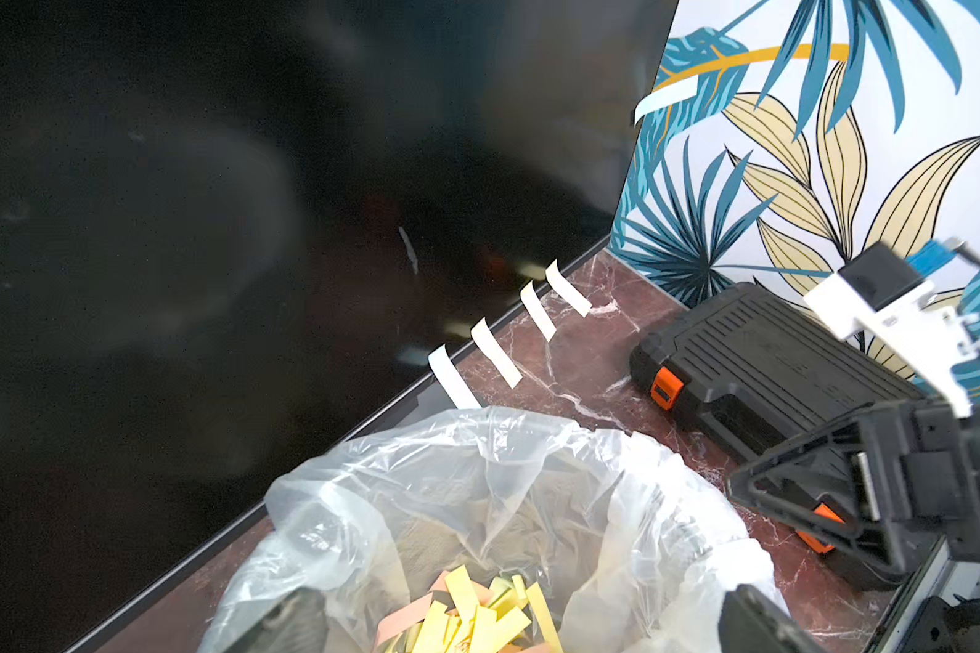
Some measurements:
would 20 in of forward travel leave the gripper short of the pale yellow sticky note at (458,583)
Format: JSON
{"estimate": false}
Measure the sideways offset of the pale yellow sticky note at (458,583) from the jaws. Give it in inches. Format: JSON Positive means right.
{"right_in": -2.1}
